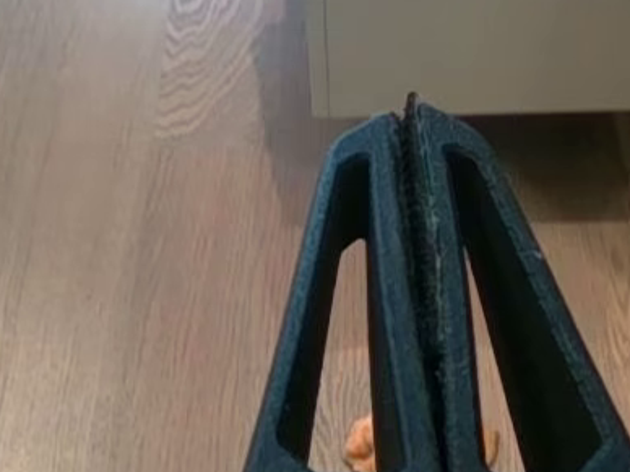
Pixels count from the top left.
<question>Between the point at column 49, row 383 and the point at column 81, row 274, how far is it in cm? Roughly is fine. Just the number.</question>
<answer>13</answer>
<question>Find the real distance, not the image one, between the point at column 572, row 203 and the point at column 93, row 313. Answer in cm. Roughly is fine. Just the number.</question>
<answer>56</answer>
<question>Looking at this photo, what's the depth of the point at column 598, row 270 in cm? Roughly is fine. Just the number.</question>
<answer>116</answer>
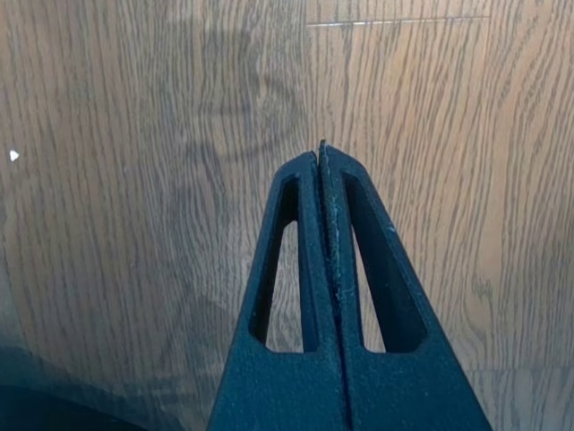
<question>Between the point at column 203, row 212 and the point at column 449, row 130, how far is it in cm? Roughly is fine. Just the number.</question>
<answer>20</answer>
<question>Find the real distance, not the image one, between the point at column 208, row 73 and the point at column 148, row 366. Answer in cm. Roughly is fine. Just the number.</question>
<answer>27</answer>
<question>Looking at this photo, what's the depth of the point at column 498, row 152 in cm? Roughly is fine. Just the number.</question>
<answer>43</answer>
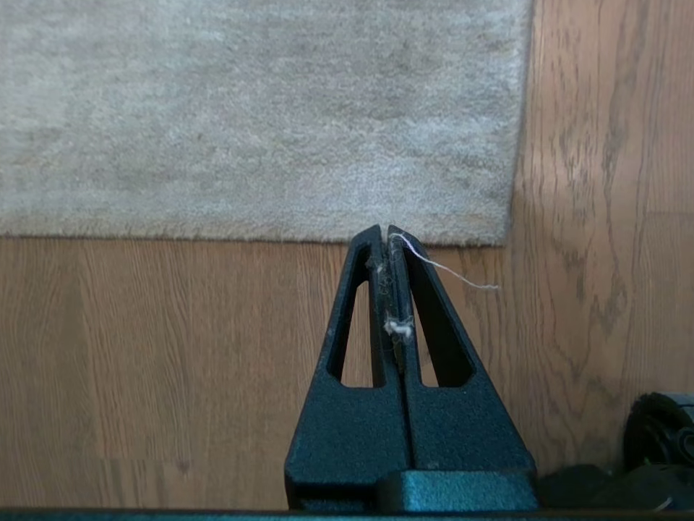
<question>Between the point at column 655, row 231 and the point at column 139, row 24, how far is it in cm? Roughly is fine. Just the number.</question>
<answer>60</answer>
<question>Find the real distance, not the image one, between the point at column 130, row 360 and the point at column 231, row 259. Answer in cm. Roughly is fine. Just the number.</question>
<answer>18</answer>
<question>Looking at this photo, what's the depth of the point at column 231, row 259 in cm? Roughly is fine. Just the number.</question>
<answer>54</answer>
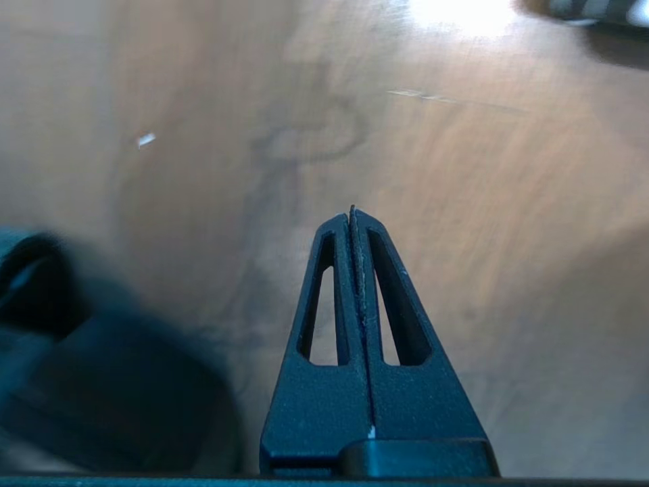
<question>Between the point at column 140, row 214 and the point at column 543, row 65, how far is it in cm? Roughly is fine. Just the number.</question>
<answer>40</answer>
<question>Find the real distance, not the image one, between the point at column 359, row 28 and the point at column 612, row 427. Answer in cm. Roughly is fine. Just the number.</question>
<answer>59</answer>
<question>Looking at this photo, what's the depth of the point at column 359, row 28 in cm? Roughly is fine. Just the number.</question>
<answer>36</answer>
